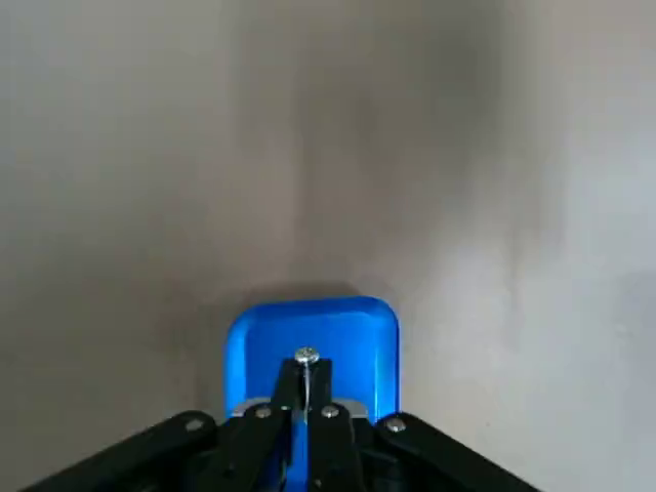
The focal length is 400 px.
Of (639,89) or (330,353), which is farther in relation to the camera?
(639,89)

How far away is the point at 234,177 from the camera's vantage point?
183 mm

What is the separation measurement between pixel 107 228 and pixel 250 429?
116mm

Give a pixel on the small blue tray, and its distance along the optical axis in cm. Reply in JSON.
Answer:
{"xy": [354, 330], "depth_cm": 19.3}

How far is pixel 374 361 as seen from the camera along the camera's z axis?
0.197 meters

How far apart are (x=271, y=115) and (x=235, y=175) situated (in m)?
0.033

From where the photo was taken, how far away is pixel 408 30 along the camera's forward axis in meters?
0.201

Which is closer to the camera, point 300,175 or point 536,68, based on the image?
point 300,175

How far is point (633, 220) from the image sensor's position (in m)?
0.262

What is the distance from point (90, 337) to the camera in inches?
6.72

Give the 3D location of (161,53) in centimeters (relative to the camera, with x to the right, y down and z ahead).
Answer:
(-7.2, -8.5, 16.9)

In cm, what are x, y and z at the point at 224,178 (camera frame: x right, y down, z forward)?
(-4.8, -3.3, 18.1)

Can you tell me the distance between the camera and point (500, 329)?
236mm

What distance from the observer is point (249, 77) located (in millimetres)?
180

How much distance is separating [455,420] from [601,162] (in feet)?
0.605

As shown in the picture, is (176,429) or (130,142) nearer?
(176,429)

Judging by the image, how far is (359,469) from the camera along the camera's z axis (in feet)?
0.258

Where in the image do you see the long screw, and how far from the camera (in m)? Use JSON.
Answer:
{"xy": [306, 358], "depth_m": 0.146}

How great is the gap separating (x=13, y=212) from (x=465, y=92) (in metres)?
0.220
